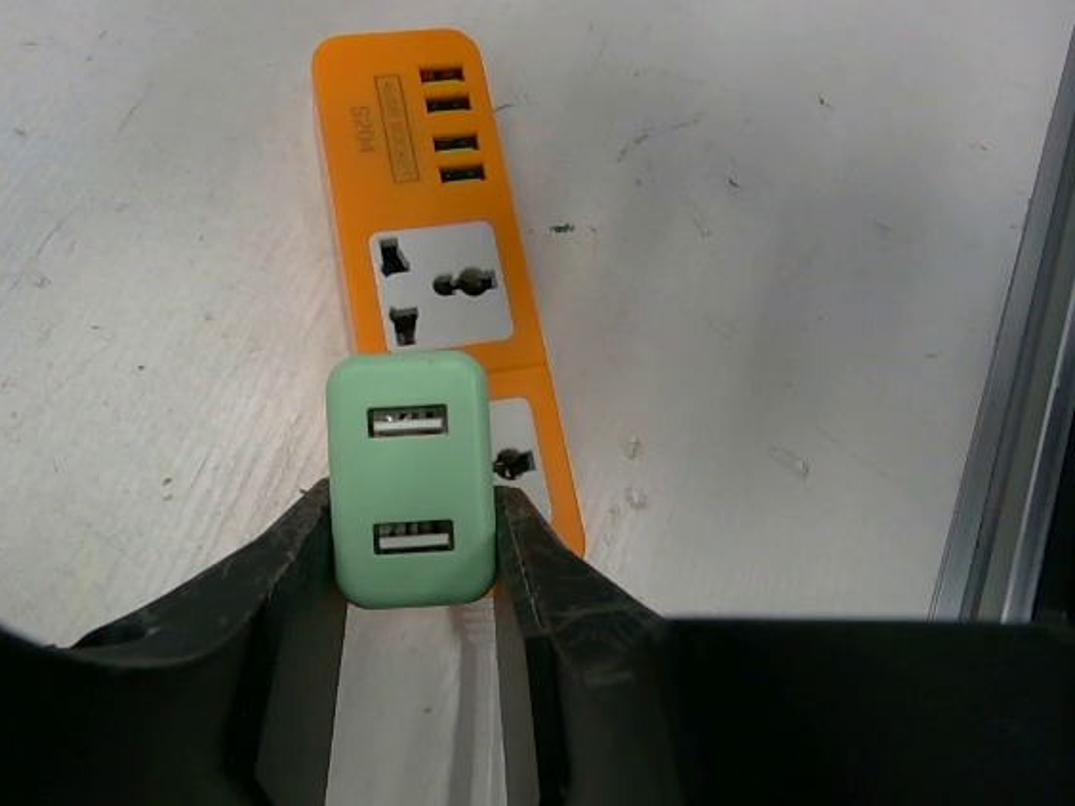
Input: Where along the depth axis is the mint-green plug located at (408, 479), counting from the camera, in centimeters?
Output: I'd say 11.6 centimeters.
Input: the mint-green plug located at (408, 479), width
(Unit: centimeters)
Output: Around 2.6 centimeters, I'd say.
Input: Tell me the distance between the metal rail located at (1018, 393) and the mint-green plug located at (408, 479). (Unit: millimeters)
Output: It comes to 243 millimeters.
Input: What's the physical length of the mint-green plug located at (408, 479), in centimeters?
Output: close to 4.0 centimeters
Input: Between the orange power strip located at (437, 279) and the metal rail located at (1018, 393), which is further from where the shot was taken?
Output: Looks like the metal rail.
